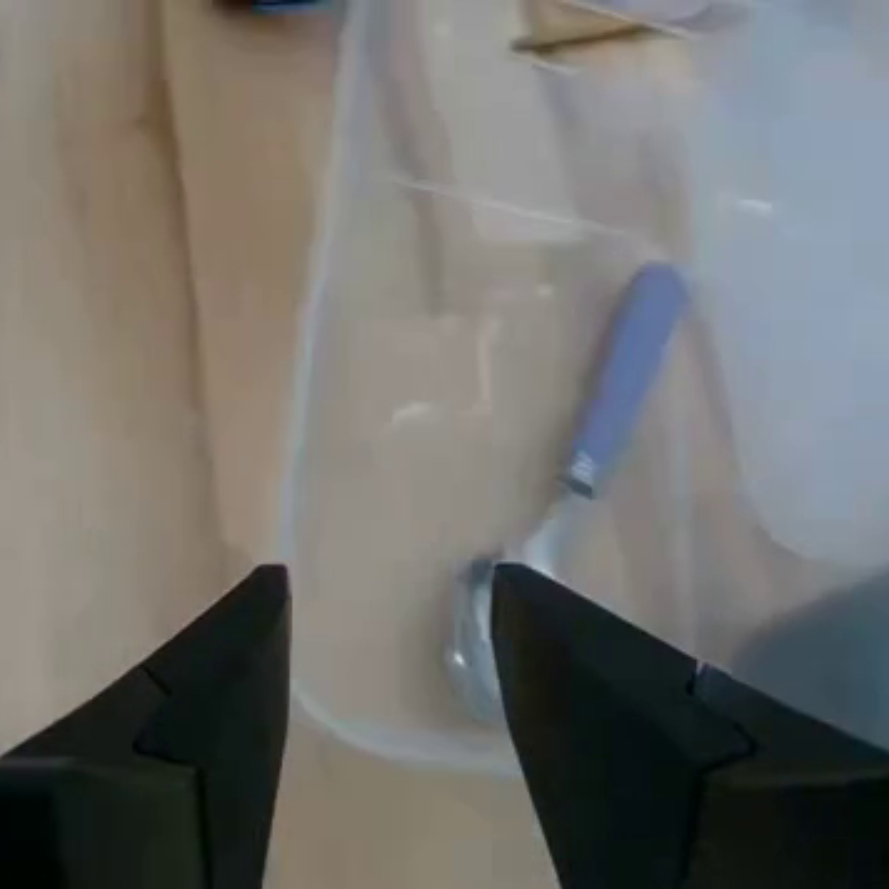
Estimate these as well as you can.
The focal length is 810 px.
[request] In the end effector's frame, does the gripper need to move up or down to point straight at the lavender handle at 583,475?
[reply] Down
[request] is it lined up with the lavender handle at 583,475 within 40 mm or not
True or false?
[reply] False
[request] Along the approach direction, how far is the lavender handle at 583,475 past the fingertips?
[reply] About 125 mm
